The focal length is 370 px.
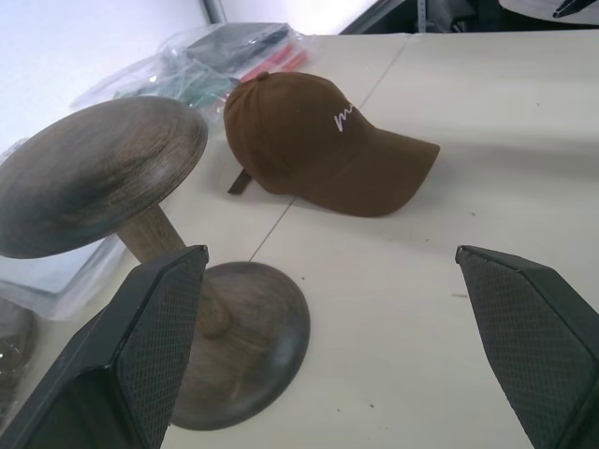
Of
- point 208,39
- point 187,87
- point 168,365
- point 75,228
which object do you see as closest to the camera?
point 168,365

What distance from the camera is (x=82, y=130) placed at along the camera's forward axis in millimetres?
192

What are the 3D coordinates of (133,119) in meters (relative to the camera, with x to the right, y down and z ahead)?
(-0.087, -0.056, 0.195)

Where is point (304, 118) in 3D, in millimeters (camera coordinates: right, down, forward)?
(7, -116, 400)

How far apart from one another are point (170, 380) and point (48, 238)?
0.352 feet

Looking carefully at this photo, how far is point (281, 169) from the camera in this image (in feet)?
1.40

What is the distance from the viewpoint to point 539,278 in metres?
0.07

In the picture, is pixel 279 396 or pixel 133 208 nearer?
pixel 133 208

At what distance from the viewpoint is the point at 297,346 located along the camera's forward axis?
30.9 centimetres

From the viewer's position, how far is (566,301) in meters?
0.07

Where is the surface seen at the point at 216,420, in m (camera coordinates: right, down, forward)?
(-0.063, 0.151, 0.285)

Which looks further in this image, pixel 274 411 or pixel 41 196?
pixel 274 411

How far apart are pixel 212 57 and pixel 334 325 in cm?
53.8

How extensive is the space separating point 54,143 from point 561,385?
220mm

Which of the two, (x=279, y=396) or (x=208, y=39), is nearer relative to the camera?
(x=279, y=396)

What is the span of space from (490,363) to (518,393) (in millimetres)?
11

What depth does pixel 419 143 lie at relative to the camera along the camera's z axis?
1.390 feet

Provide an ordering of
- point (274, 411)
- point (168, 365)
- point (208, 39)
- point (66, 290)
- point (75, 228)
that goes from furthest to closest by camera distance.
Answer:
point (208, 39), point (66, 290), point (274, 411), point (75, 228), point (168, 365)

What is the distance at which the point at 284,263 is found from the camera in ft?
1.25

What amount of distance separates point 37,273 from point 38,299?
0.04 m

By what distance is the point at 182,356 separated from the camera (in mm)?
82

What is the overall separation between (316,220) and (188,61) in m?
0.43

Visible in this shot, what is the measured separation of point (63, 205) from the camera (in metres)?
0.15
